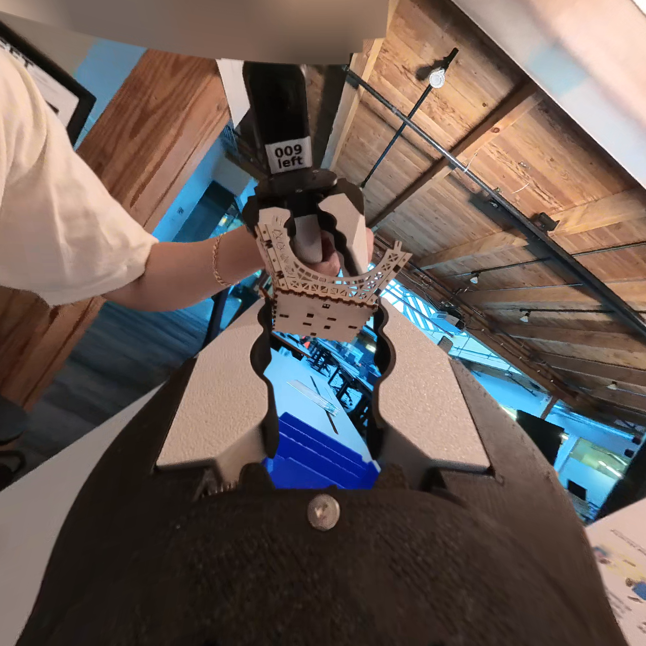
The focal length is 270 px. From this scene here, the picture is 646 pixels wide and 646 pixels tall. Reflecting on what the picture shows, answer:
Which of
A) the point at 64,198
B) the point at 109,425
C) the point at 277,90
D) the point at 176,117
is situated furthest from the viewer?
the point at 176,117

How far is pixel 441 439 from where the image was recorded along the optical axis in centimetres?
6.6

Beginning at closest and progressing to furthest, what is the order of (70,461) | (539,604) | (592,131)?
1. (539,604)
2. (70,461)
3. (592,131)

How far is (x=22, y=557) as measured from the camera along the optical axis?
0.803 feet

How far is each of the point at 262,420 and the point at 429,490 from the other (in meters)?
0.044

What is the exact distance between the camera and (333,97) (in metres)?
3.197

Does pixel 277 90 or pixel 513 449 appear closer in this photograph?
pixel 513 449

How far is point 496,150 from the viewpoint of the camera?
2.622 m

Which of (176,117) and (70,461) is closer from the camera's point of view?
(70,461)

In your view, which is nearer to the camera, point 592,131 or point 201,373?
point 201,373

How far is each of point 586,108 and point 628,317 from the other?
9.844 feet

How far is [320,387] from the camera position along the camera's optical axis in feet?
5.625

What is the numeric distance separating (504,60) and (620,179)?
1.357 meters

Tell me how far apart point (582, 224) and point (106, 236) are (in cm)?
347.5

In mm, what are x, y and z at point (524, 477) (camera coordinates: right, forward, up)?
(44, 59, -33)

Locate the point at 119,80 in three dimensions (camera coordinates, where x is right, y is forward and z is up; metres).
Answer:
(-1.902, 2.539, 2.267)

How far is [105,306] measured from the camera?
3.003 m

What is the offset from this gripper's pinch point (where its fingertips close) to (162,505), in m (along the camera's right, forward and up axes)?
(-0.032, -0.099, -0.051)

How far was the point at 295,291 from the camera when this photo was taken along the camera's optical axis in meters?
0.118

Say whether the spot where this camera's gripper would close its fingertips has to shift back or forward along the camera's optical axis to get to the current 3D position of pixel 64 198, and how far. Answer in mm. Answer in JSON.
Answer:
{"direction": "forward", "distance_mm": 122}

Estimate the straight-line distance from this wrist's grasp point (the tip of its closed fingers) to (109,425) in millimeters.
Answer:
485

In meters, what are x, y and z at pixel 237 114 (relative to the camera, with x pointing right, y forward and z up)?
(-0.282, 0.890, 0.683)

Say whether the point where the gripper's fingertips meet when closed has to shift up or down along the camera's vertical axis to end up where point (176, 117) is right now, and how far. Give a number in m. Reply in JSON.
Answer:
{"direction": "up", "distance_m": 0.521}

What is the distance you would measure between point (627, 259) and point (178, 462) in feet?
14.224

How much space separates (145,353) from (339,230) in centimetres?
277.8

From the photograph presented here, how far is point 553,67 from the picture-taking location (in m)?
1.101

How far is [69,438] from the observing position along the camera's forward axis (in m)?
1.227
